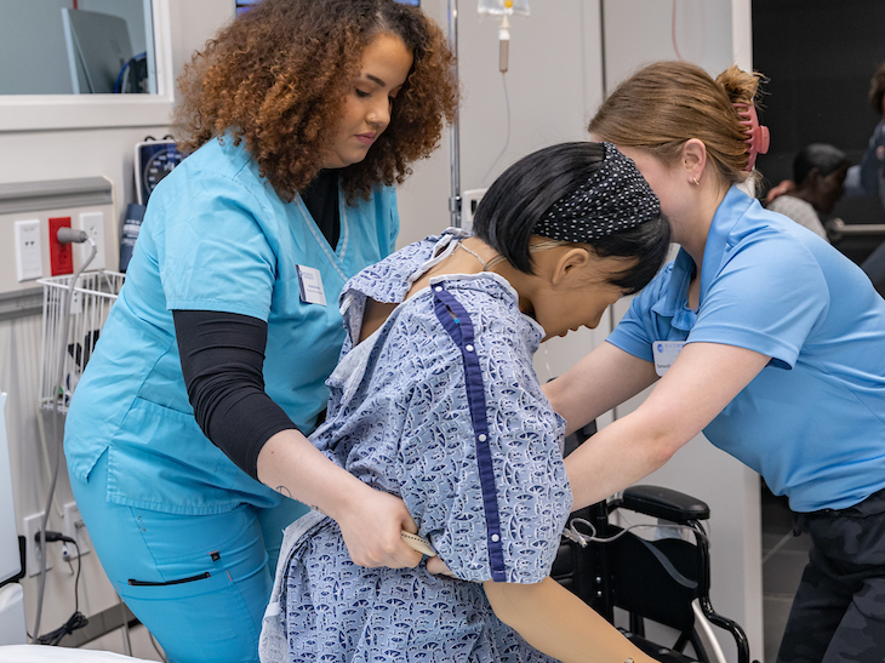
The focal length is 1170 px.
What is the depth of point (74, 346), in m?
2.40
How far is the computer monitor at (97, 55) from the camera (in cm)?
271.1
